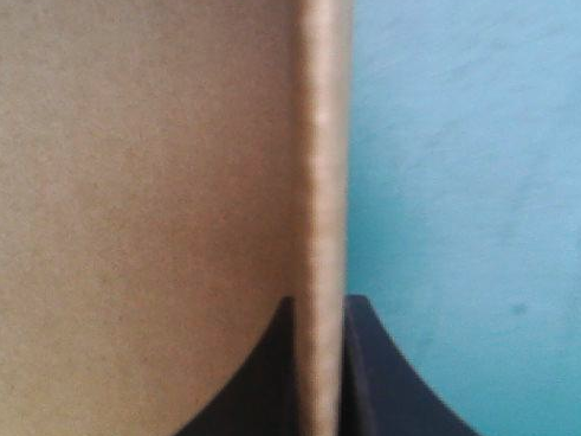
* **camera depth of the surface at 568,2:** 203 mm
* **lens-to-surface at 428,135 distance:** 217 mm
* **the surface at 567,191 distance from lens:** 219 mm
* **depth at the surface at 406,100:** 215 mm
